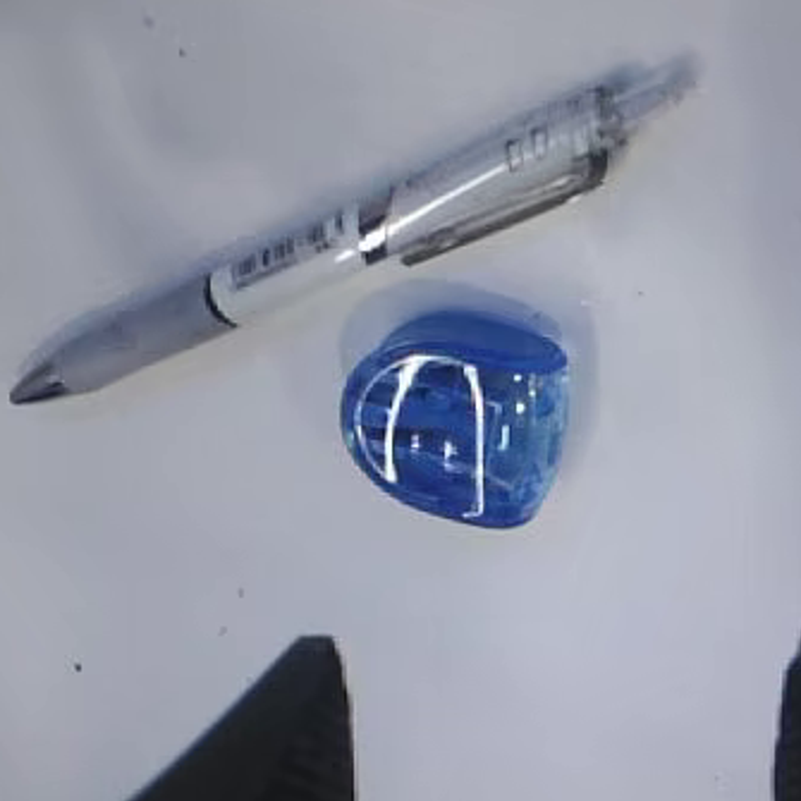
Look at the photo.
- open gripper how much for the sharpener at (460, 419)? Use a full sentence.
- The sharpener at (460, 419) measures 4.2 cm across.
